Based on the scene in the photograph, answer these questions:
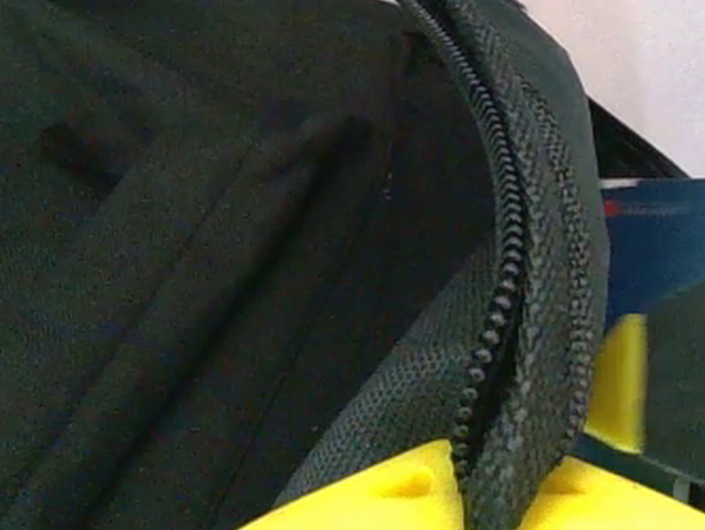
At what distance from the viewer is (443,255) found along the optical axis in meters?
0.308

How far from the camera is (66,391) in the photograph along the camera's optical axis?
0.263 meters

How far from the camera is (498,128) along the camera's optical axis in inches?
3.59

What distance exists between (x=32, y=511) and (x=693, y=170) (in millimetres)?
302

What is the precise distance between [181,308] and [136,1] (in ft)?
0.422

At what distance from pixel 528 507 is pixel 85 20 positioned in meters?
0.296

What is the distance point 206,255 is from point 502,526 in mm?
224

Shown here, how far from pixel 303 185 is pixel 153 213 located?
0.168 feet

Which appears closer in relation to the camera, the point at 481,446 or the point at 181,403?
the point at 481,446

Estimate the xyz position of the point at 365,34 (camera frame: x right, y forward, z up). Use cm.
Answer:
(0.5, 33.1, 9.2)

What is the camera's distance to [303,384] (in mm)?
290

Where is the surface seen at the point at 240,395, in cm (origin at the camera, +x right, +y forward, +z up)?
(-3.5, 28.3, -4.1)

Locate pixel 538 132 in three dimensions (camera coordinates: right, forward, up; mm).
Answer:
(21, 92, 15)

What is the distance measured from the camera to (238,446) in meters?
0.278

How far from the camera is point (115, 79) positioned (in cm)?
30.9

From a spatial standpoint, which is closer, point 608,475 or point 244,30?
point 608,475

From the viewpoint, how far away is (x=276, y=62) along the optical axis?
1.061 ft

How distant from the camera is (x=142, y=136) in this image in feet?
0.996

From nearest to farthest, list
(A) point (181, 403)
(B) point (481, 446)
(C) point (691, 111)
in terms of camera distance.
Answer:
(B) point (481, 446), (A) point (181, 403), (C) point (691, 111)

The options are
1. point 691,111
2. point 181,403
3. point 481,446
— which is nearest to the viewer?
point 481,446

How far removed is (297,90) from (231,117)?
3.0 cm

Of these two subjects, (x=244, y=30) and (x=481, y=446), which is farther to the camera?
(x=244, y=30)

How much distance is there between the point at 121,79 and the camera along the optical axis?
1.014 ft
